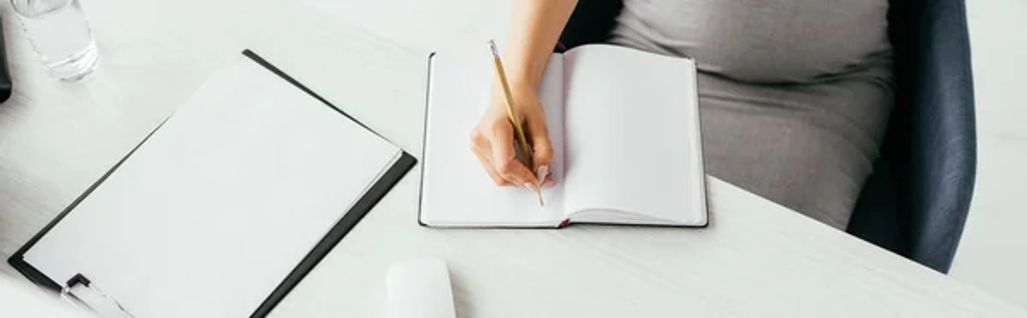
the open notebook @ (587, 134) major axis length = 0.29 m
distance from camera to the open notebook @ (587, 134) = 1.53 m
